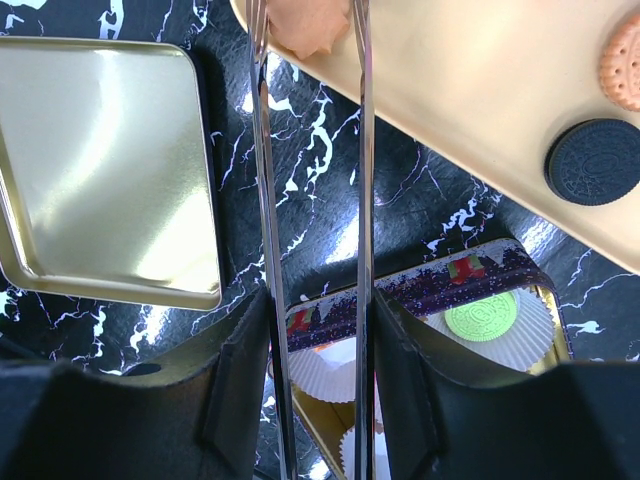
In this picture, the tray @ (107, 219) is left of the gripper or right?
1: right
2: left
Answer:
2: left
what is distance of the tray @ (107, 219) to the camera
1: 16.1 centimeters
2: 28.0 centimeters
Answer:
2: 28.0 centimeters
How far does the camera sit from the green cookie @ (483, 320)?
1: 24.9 centimeters
2: 83.0 centimeters
3: 45.5 centimeters
4: 151.4 centimeters
Answer:
1: 24.9 centimeters
Please report the left/right offset of the green cookie @ (483, 320) from the gripper.
1: 10.4 centimeters to the right
2: 10.4 centimeters to the left
Answer:
1: 10.4 centimeters to the right
Could you tell me how far to the left or right the orange cookie @ (621, 59) is from the fingers?
1: 14.3 centimeters to the right
2: 14.3 centimeters to the left
Answer:
1: 14.3 centimeters to the right
fingertips to the orange cookie @ (621, 59), forward component along the approach axis only?
1: 10.4 centimeters
2: 19.3 centimeters
Answer:
1: 10.4 centimeters
How far does the TCP still need to travel forward to reach the level of the black cookie @ (592, 167)?
1: 4.8 centimeters
2: 7.9 centimeters
Answer:
2: 7.9 centimeters
Which way is the black cookie @ (592, 167) from the gripper, left or right?
1: left
2: right
Answer:
2: right
